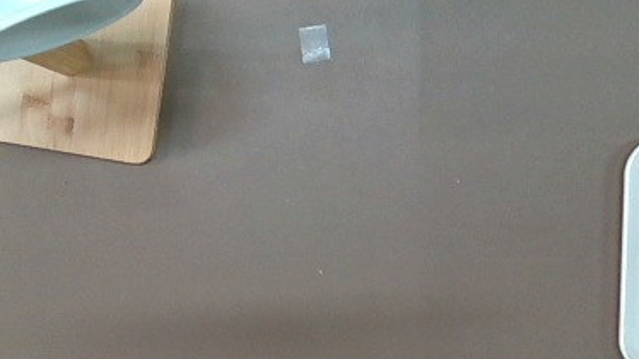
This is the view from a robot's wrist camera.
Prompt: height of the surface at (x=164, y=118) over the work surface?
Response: About 0.0 inches

